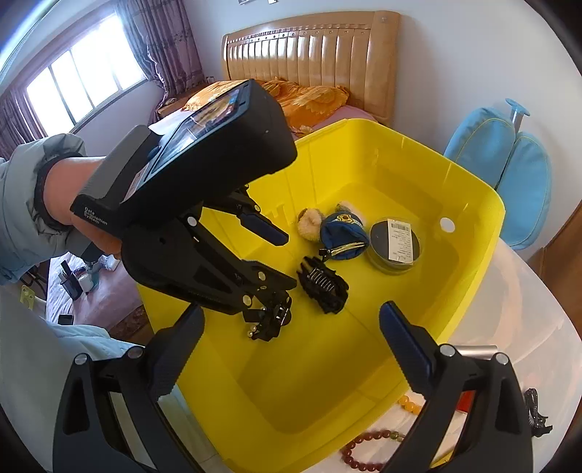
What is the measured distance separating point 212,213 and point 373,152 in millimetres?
231

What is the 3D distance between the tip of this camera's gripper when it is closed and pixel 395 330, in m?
0.061

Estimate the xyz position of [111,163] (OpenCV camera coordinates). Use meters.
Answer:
(-0.094, -0.041, 0.081)

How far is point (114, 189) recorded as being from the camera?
7.8 cm

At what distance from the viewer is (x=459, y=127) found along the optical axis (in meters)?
0.462

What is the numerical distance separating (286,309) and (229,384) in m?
0.102

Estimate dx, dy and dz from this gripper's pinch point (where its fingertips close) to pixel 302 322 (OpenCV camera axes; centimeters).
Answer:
(0.9, 5.2, 10.6)

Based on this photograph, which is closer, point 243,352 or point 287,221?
point 243,352

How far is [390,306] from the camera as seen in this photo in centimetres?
10.1

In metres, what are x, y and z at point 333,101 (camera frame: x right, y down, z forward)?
(0.196, -0.684, 0.914)

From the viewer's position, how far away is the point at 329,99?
0.903 metres

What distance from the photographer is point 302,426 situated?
0.170 meters

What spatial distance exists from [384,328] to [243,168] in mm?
101

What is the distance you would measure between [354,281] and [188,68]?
10.519 feet

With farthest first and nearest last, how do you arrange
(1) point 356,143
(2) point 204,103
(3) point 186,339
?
(2) point 204,103 → (1) point 356,143 → (3) point 186,339

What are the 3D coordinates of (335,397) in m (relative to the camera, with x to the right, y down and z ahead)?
(0.043, 0.158, 0.184)

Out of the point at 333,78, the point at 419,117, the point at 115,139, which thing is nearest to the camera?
the point at 419,117

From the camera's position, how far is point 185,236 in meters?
0.114

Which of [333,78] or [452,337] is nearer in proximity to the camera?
[452,337]

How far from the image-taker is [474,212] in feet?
0.643

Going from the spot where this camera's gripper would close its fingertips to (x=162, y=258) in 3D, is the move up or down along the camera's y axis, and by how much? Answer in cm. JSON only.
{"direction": "up", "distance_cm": 2.9}

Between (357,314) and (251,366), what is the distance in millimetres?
130

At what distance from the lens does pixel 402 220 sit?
0.965 ft

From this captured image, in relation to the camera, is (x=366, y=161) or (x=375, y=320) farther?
(x=366, y=161)

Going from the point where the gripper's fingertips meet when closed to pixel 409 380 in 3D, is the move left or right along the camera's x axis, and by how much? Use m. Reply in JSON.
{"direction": "right", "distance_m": 0.047}

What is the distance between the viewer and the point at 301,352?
0.217m

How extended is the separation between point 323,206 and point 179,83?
3.025 metres
